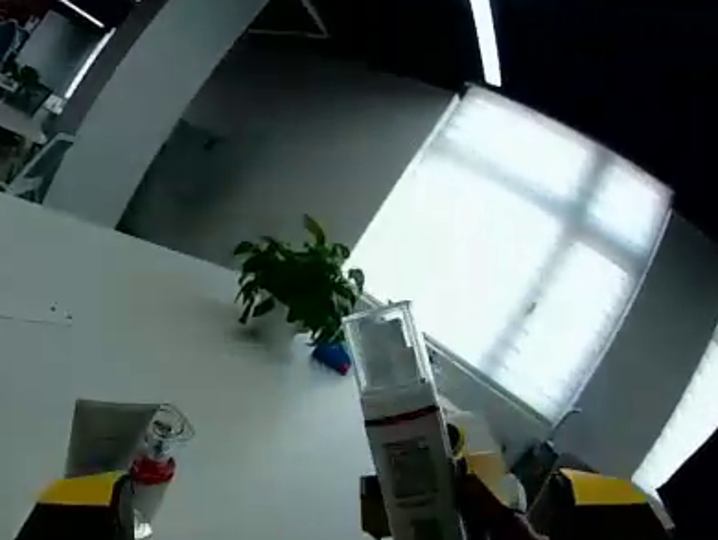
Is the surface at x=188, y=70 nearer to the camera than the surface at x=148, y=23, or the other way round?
the surface at x=148, y=23
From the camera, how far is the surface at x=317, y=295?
~103 centimetres
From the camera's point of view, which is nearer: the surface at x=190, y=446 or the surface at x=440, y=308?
the surface at x=190, y=446
